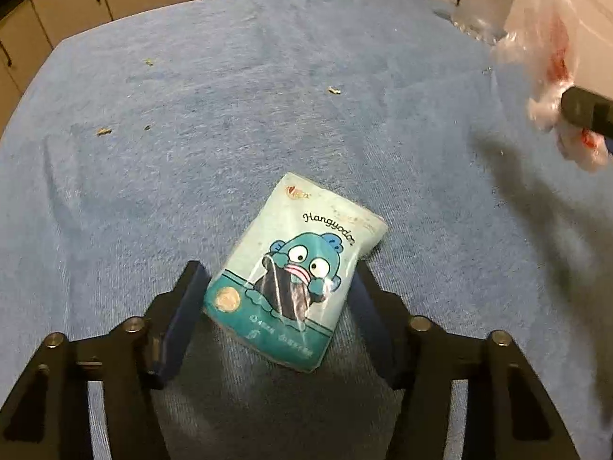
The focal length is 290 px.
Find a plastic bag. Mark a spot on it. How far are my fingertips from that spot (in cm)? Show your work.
Where the fingertips would meet: at (276, 266), depth ~ 13.1 cm
Plastic bag: at (280, 289), depth ~ 10.8 cm
Forward = object depth - fingertip depth = 10.8 - 13.1 = -2.3 cm
Right of the fingertips ~ 0.2 cm
Down from the fingertips ~ 0.3 cm
Distance = sqrt(forward**2 + right**2 + down**2) = sqrt((-2.3)**2 + 0.2**2 + 0.3**2) = 2.3 cm
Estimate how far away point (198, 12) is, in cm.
29.2
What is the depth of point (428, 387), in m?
0.050
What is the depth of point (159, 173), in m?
0.165
